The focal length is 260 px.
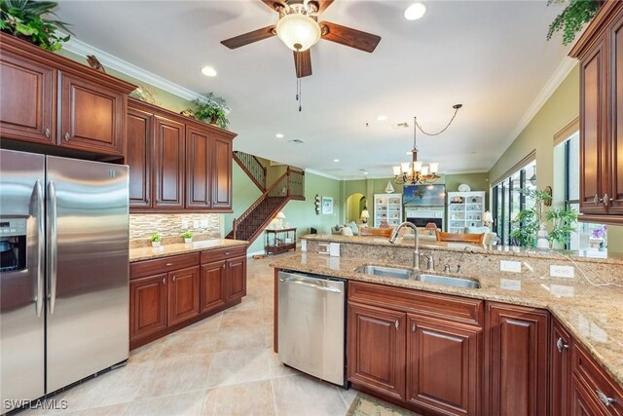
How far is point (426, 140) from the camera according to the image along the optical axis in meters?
5.72

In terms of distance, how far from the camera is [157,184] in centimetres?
297

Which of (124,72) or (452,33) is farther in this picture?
(124,72)

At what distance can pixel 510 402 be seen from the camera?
5.05 feet

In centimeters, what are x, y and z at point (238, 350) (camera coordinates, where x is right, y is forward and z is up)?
(-76, 273, -149)

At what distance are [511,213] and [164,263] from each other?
7.33m

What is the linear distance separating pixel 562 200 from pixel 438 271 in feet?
7.29

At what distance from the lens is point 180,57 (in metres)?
2.68

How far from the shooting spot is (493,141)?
5.75 metres

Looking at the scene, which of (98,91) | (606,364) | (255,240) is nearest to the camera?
(606,364)

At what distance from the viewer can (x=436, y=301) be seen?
1726 mm

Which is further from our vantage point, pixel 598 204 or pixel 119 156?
pixel 119 156

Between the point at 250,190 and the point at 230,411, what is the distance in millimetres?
7317

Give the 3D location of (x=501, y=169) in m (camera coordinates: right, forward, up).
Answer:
(5.04, 6.90, 1.03)

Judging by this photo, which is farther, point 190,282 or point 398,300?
point 190,282

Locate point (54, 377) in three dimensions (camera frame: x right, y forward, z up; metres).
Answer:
(-1.94, 1.96, -1.28)

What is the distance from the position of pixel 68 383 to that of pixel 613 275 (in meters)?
4.06

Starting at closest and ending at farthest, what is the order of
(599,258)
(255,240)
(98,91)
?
(599,258)
(98,91)
(255,240)

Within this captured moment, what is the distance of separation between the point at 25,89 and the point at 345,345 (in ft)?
9.79

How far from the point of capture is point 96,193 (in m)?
2.15

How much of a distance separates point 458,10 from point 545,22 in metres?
0.78

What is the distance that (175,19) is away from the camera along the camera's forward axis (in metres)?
2.13

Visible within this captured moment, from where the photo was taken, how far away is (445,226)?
10.5 metres
